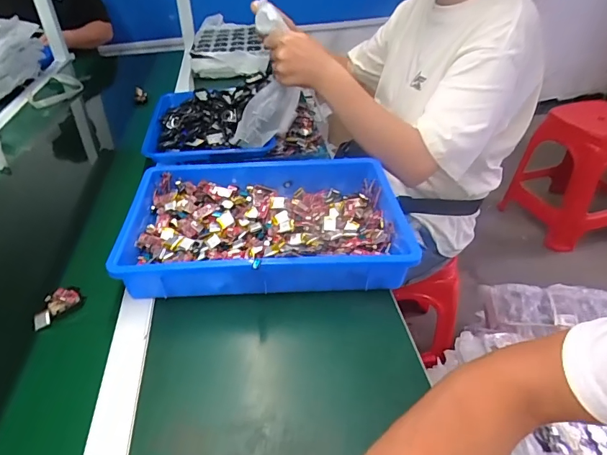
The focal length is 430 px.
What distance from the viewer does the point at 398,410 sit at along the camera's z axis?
0.430 metres

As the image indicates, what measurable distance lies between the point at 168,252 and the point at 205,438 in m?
0.247

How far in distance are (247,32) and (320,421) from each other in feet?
3.854

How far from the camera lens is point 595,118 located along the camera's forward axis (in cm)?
157.0

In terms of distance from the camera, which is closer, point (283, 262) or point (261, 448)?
point (261, 448)

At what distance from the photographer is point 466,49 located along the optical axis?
710 millimetres

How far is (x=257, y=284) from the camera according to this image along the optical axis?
51.4 cm

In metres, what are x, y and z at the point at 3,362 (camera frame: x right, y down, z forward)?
(-1.038, 0.467, 1.387)

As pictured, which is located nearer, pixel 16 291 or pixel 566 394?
pixel 566 394

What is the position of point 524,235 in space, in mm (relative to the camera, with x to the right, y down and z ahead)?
(902, 34, 1840)

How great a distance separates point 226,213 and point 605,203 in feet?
6.015

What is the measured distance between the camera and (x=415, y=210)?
90.9 cm

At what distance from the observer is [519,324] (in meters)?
1.113

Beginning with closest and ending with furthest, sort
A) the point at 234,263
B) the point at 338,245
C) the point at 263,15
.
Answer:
1. the point at 234,263
2. the point at 338,245
3. the point at 263,15

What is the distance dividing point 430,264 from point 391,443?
0.629 meters

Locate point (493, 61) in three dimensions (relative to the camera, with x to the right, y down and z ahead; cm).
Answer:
(29.4, -25.9, 69.3)

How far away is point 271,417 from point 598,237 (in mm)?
1725

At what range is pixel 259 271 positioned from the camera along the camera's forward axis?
1.620 ft

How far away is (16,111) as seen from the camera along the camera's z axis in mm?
1008

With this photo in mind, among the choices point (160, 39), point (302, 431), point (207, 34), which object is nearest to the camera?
point (302, 431)

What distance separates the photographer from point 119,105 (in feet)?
5.683

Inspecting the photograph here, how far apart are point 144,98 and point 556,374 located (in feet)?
3.319

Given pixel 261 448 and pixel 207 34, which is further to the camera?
pixel 207 34
